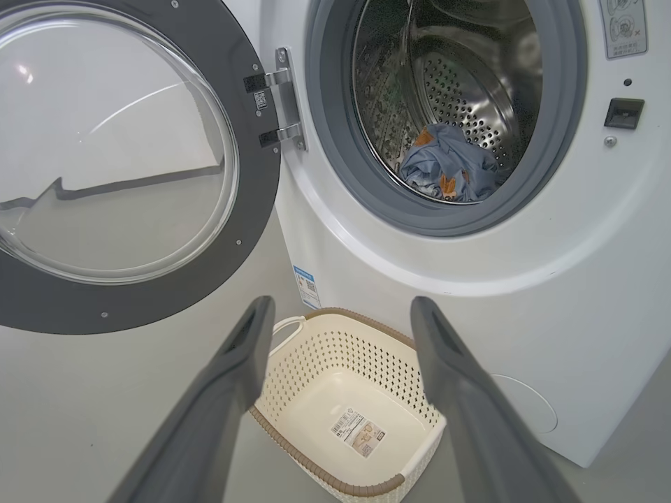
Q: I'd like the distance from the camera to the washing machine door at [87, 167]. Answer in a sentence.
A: The z-distance from the camera to the washing machine door at [87, 167] is 360 mm.
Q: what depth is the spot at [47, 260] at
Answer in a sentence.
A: The spot at [47, 260] is at a depth of 374 mm.
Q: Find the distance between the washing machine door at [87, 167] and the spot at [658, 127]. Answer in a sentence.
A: The spot at [658, 127] lies at a distance from the washing machine door at [87, 167] of about 512 mm.
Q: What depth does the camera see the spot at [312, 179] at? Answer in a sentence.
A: The spot at [312, 179] is at a depth of 543 mm.
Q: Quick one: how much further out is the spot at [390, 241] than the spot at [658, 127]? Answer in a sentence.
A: Depth-wise, the spot at [390, 241] exceeds the spot at [658, 127] by 263 mm.
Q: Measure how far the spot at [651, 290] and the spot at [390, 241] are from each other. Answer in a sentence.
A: In the real scene, the spot at [651, 290] and the spot at [390, 241] are separated by 288 mm, point to point.
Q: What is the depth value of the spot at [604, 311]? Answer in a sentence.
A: The distance between the lens and the spot at [604, 311] is 311 mm.
